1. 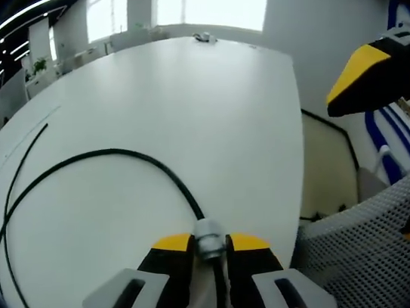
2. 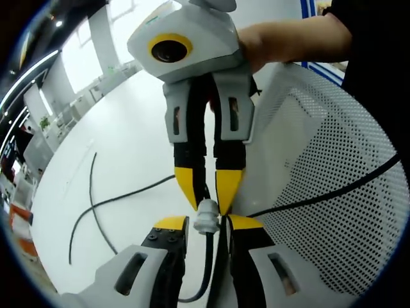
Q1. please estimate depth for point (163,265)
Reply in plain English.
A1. It's roughly 1.7 inches from the lens.

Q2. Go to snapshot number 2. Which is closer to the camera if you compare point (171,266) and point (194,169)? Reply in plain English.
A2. Point (171,266) is nearer the lens.

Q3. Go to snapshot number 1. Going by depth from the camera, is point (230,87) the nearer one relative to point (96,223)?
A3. no

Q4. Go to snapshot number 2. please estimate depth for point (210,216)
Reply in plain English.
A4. Close to 4.3 inches.

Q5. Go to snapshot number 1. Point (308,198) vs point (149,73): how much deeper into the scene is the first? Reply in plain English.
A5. Around 26.2 inches, I think.

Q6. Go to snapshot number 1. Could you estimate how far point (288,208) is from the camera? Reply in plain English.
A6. Estimated at 5.5 inches.

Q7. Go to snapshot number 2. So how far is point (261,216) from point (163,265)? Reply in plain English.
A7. I get 8.3 inches.

